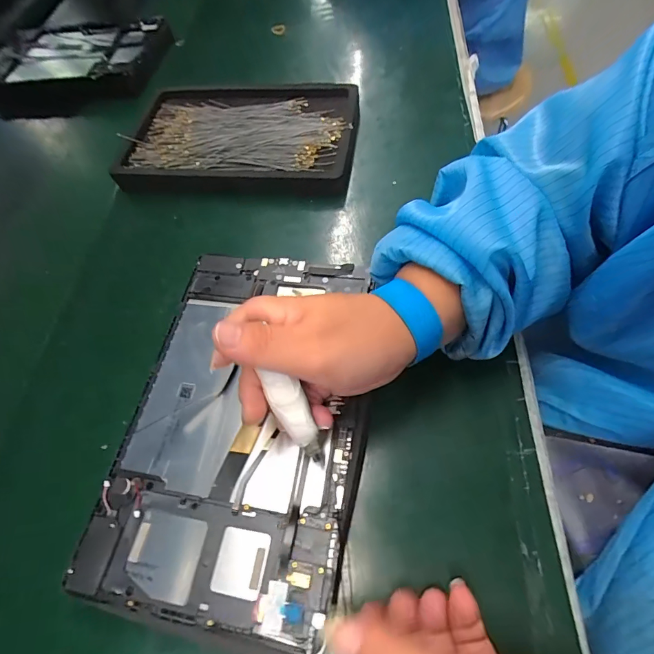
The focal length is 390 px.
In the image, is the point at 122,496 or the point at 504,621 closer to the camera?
the point at 504,621

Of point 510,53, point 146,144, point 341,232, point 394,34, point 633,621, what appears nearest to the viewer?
point 633,621

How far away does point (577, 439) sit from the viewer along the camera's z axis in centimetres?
24.9

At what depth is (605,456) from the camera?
0.231 m

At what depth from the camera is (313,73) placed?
99.1 centimetres

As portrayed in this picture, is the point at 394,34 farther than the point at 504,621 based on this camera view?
Yes

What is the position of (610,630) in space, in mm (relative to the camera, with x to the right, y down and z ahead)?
(160, 171, 221)

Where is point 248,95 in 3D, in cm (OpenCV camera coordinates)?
(-9.1, -26.8, 45.2)

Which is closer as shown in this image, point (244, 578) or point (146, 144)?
point (244, 578)

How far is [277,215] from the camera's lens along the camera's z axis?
0.378 metres

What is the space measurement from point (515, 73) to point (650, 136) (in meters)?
0.817

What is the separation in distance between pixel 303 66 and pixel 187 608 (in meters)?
1.083

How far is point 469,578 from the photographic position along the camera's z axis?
22.9 centimetres

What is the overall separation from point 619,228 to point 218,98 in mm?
433

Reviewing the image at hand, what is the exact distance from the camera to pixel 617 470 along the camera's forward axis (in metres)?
0.224

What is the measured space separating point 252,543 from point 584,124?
293 mm

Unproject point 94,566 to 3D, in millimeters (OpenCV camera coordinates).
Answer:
(-131, 135, 221)

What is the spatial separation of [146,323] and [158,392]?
8.8 cm

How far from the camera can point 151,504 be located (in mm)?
236

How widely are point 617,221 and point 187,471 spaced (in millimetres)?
287

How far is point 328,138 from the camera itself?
0.398m

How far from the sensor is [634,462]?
214mm

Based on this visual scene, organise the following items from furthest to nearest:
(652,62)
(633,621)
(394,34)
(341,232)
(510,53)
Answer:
(510,53) > (394,34) > (341,232) > (633,621) > (652,62)
